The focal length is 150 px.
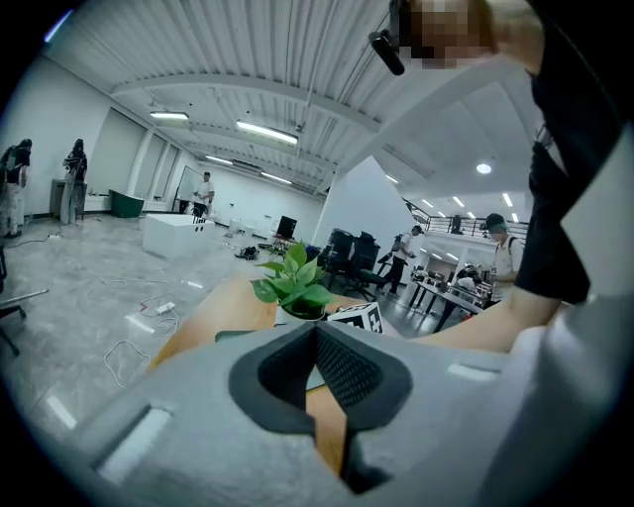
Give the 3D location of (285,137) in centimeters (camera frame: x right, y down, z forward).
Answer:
(-53.0, -197.9, 219.8)

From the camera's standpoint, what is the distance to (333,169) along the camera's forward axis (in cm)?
350.0

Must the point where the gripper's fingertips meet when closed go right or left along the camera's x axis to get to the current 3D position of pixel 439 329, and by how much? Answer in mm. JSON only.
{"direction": "right", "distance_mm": 1170}

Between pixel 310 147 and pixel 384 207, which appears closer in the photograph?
pixel 310 147

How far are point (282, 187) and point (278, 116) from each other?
122.74 inches

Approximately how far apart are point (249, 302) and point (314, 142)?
3299mm

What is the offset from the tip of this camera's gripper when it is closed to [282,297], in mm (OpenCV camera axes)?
(-76, 41, 184)

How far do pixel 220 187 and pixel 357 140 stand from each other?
507.8cm

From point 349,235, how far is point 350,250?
0.365 m

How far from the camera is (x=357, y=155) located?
92.15 inches

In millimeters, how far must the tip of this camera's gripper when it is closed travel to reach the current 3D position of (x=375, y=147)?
2585

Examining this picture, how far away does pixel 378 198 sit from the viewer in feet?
12.864

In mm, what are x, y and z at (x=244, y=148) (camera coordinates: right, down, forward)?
(-2183, -3129, 3745)

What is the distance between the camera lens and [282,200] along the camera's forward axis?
17.259 ft

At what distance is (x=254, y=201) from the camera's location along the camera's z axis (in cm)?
514.0

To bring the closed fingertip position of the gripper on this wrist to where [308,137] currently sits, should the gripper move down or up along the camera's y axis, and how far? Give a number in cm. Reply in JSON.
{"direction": "up", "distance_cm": 236.3}

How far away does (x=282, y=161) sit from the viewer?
4.302m

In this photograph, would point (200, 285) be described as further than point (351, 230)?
No

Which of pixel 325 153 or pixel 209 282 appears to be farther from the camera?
pixel 325 153

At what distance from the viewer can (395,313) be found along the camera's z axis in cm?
234.0

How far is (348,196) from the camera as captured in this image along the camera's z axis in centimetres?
355.7

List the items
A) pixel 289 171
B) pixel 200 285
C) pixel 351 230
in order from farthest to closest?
pixel 289 171 → pixel 351 230 → pixel 200 285

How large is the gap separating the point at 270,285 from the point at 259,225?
18.126 ft

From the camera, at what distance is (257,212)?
523.3 cm

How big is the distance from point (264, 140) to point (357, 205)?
2822mm

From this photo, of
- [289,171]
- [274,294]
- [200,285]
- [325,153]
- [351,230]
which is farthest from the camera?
[289,171]

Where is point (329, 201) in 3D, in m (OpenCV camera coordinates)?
(0.299, -1.159, 3.368)
